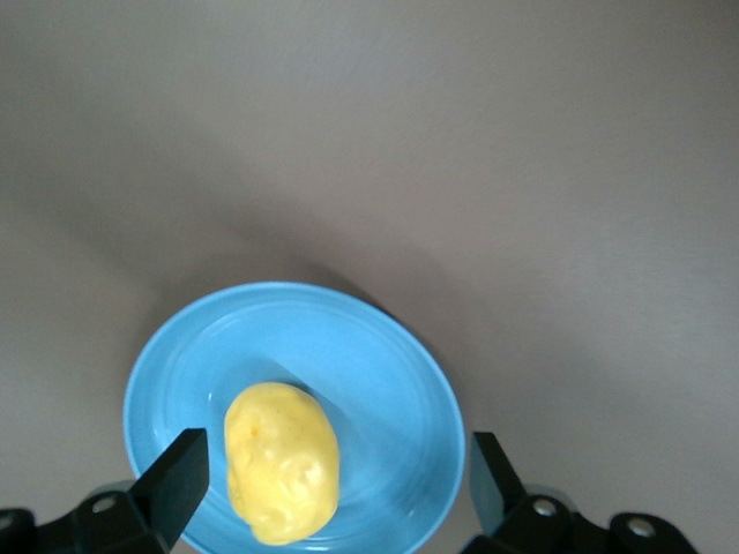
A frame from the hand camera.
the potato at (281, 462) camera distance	8.8 in
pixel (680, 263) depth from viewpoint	9.4 in
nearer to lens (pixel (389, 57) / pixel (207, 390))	Pixel (389, 57)
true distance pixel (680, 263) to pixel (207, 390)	10.9 in
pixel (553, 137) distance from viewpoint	9.0 in
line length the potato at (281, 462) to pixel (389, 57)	8.3 in
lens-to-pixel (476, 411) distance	10.5 in
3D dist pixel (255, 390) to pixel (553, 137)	8.1 in
